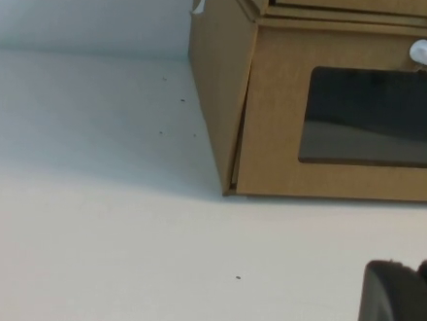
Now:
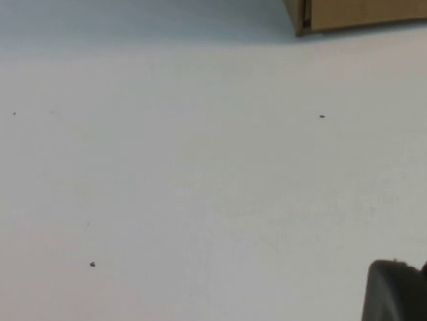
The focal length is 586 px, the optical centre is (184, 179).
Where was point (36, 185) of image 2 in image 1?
out of view
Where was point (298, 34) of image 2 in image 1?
[224, 194]
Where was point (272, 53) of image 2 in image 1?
[199, 208]
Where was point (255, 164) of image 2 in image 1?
[172, 316]
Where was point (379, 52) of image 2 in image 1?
[295, 222]
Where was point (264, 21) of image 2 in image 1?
[195, 177]
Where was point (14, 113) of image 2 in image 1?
out of view
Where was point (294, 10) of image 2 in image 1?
[223, 172]
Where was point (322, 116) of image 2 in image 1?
[239, 276]
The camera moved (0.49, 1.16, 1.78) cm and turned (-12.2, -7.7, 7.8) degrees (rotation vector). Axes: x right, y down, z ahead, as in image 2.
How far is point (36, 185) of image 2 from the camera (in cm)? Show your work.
In image 1: out of view, so can't triangulate
Depth by eye ≈ 33.4 cm
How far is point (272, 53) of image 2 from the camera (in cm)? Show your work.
In image 1: (199, 208)
Lens distortion: small
With the camera's turn undone = (199, 208) rotated by (12.2, 7.7, -7.8) degrees = (275, 74)
Disparity in y = 74 − 53 = 21 px
Pixels from centre = 74 − 179 = -105 px
Depth = (focal length × move down − pixels from centre × move ahead) ÷ disparity = (586 × 1.16 − (-105) × 1.78) ÷ 21 = (679.76 − (-186.9)) ÷ 21 = 866.66 ÷ 21 = 41.3 cm
